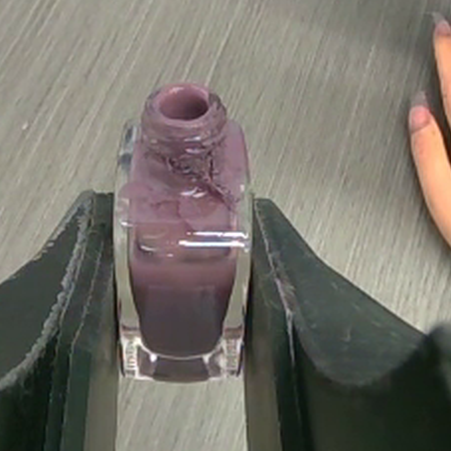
> The length of the purple polish bottle is what? Roughly is fine. Tell me briefly.
Probably 2 inches.
